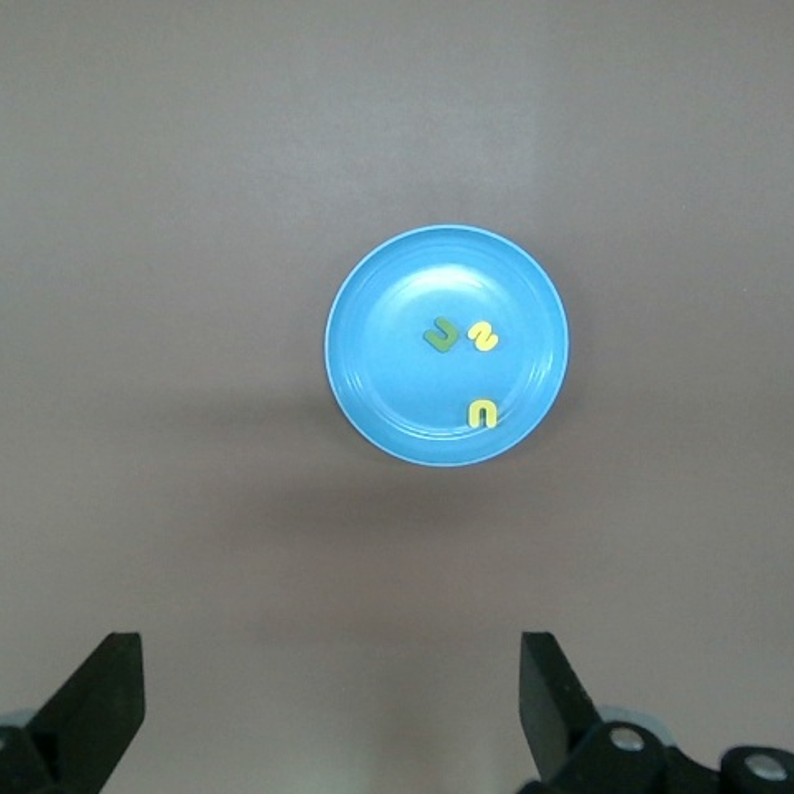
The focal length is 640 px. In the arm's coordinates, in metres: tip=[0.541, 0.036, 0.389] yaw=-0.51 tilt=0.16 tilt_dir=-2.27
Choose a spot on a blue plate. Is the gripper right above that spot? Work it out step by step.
Blue plate: at (386, 389)
Where the gripper would land: (375, 367)
Offset right in the image ≈ 0.010 m
Offset up in the image ≈ -0.020 m
Image right, in the arm's axes = (cos(yaw), sin(yaw)) = (cos(-0.51), sin(-0.51)) = (0.873, -0.488)
Image up, in the arm's axes = (-sin(yaw), cos(yaw)) = (0.488, 0.873)
Move = offset right · image right + offset up · image up = 0.010 · (0.873, -0.488) + (-0.020) · (0.488, 0.873) = (-0.001, -0.022) m
Target = tip + move = (0.541, 0.036) + (-0.001, -0.022) = (0.540, 0.014) m
Distance to move = √((-0.001)² + (-0.022)²) = 0.022 m
Lined up (within 0.02 m)? 0.022 ≥ 0.02, so no
